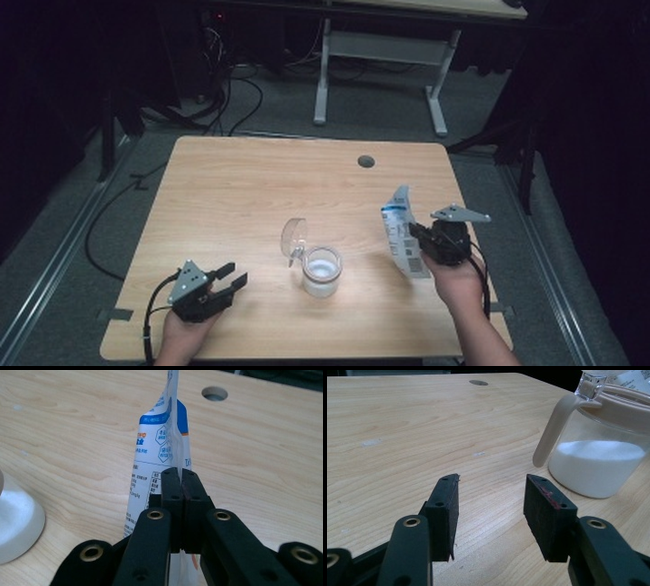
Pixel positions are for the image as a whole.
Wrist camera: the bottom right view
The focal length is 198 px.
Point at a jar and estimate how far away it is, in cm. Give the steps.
Location: (599, 461)
Opposite edges: (574, 491), (625, 388)
Apparent size = √((625 − 574)² + (491 − 388)²) = 115 px
Real size ≈ 11.4 cm
Depth = focal length × real size ÷ apparent size = 198 × 11.4 ÷ 115 = 19.6 cm
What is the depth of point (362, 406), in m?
0.297
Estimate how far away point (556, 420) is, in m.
0.168
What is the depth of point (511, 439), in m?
0.283
